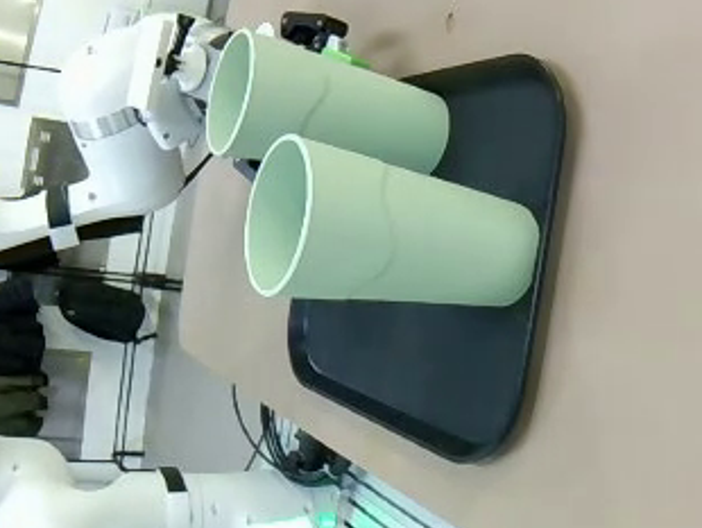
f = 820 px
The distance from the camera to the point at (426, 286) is 456 mm.
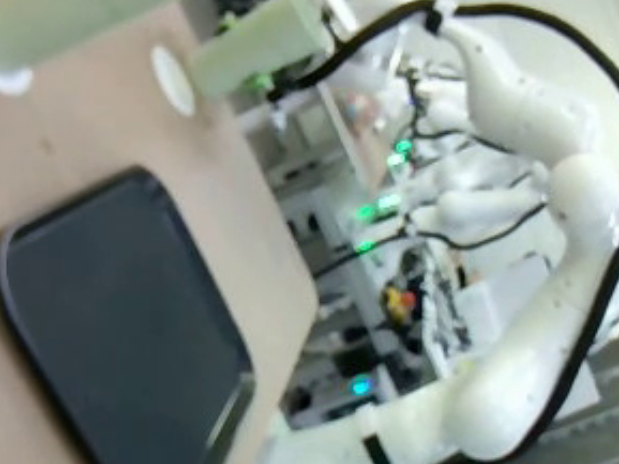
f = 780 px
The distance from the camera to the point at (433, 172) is 2928 mm.
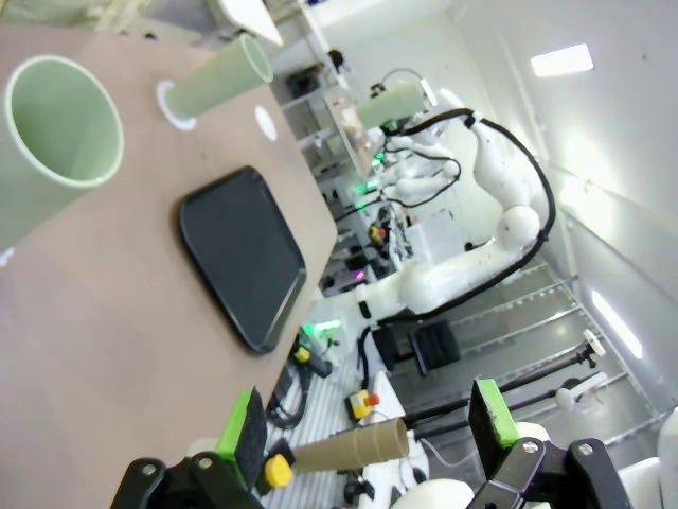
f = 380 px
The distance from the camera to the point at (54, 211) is 184 mm.
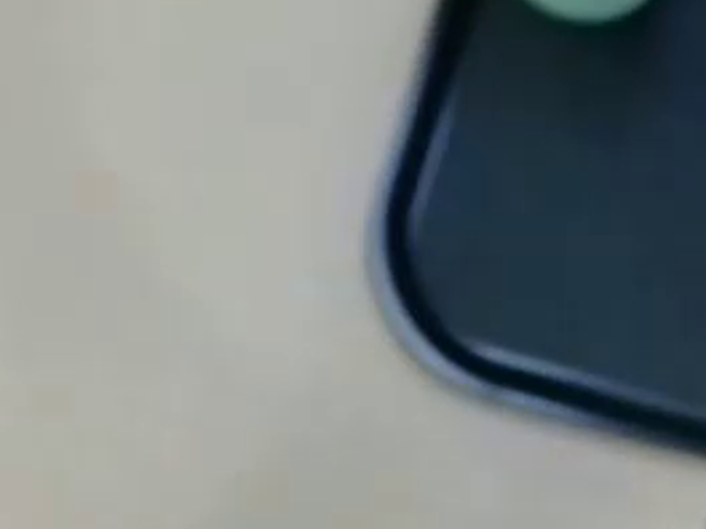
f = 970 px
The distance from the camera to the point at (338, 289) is 345 mm.
